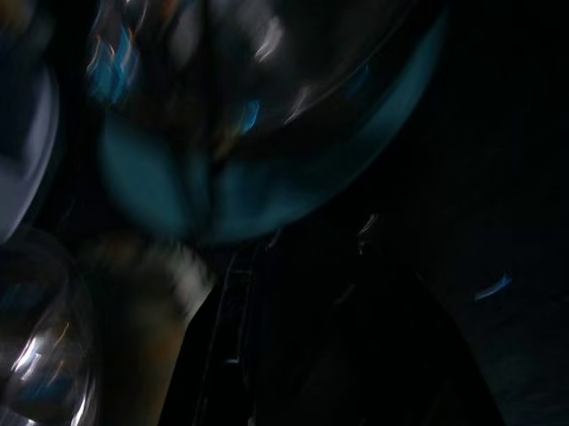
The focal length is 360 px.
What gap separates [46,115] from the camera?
1.018 feet

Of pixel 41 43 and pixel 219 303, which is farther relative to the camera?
pixel 41 43

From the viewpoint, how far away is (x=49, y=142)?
0.296 metres

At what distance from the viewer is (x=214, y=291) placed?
7.8 centimetres

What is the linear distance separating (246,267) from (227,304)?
1.2 cm

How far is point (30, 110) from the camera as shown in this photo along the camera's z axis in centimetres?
31.3

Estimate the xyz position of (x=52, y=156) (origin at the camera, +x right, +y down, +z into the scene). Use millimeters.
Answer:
(-193, -44, 294)

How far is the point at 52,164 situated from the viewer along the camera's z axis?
0.295 meters

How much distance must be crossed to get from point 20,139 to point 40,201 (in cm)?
5.5

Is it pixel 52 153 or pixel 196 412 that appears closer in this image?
pixel 196 412

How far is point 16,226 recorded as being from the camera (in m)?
0.266

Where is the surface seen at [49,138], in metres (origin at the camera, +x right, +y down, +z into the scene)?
(-0.198, -0.060, 0.298)

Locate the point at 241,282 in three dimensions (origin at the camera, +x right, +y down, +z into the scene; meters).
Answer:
(-0.010, 0.016, 0.078)

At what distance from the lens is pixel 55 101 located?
12.65 inches

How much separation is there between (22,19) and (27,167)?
16.8 cm

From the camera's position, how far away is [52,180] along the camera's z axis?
29.8 centimetres

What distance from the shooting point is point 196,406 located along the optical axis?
0.061 meters

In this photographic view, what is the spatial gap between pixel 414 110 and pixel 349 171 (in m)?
0.048

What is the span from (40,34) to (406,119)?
0.383 meters
